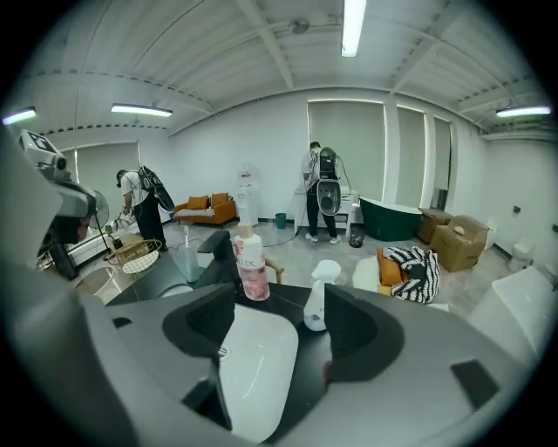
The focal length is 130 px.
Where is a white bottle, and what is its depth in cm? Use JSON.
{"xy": [248, 247], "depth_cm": 26.4}
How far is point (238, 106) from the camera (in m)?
2.261
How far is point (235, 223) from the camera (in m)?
2.993
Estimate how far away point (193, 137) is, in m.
2.797
